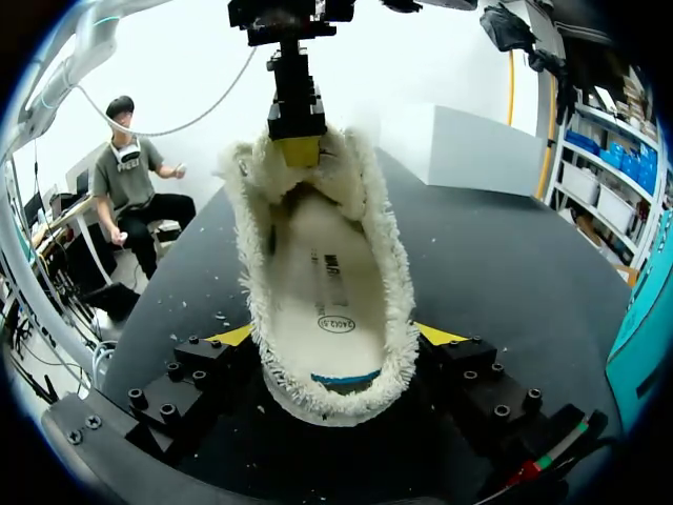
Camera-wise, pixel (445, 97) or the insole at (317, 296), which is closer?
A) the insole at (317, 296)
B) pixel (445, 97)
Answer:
A) the insole at (317, 296)
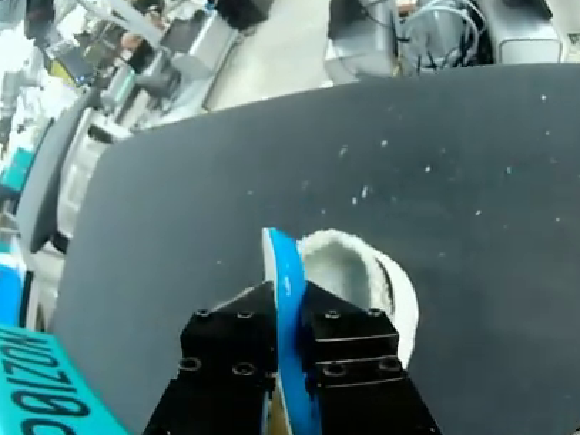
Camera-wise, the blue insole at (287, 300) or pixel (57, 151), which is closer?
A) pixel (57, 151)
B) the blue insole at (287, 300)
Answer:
B) the blue insole at (287, 300)
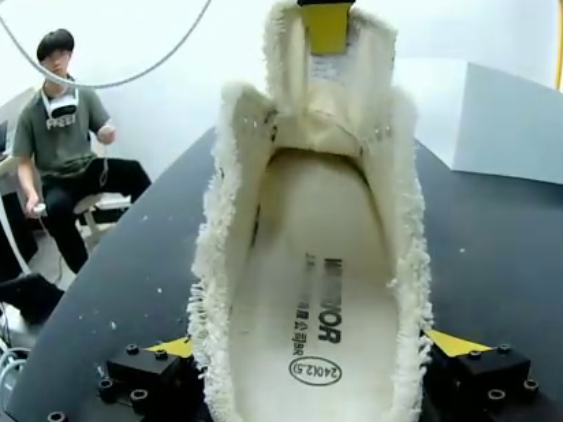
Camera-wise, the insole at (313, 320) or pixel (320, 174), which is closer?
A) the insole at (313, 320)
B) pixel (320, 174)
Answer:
A) the insole at (313, 320)
